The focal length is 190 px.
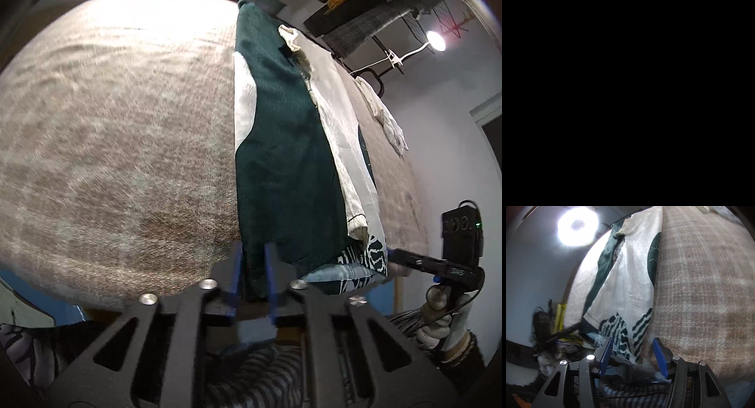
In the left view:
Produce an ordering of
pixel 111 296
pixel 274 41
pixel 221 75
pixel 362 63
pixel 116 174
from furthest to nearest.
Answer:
1. pixel 362 63
2. pixel 274 41
3. pixel 221 75
4. pixel 116 174
5. pixel 111 296

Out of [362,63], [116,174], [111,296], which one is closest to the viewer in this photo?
[111,296]

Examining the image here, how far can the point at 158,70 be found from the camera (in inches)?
5.62

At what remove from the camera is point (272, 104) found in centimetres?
19.4

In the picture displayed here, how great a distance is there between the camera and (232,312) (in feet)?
0.216

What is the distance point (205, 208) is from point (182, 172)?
0.098ft

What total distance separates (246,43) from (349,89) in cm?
31.9

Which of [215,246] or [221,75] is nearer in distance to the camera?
[215,246]

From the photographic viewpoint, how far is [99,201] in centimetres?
9.3

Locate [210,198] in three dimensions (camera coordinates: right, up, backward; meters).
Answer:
(-0.028, 0.000, -0.132)

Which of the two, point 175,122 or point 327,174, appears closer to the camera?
point 175,122

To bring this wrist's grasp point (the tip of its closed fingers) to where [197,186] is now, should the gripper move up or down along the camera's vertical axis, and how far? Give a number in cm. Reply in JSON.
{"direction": "up", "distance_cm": 4.4}

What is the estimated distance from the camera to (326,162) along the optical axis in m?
0.203

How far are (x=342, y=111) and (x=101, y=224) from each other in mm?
359

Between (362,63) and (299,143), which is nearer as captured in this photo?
(299,143)

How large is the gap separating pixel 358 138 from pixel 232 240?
0.273m

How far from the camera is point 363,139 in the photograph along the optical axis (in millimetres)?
284

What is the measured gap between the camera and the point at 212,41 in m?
0.196

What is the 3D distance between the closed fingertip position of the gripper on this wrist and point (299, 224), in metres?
0.051

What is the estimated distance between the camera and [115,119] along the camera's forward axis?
11.1cm

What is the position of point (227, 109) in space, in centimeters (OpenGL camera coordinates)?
(-2.1, 8.4, -16.6)

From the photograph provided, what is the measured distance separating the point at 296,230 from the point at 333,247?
1.91 inches

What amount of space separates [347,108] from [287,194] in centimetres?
26.9

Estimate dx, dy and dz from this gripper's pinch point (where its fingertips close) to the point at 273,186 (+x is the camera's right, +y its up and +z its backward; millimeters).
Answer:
(19, 45, -26)

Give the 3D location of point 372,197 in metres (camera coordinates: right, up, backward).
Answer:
(0.172, 0.002, -0.231)

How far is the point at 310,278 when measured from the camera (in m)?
0.144

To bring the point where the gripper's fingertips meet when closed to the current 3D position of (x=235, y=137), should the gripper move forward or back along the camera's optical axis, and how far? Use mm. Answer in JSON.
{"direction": "forward", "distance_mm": 29}
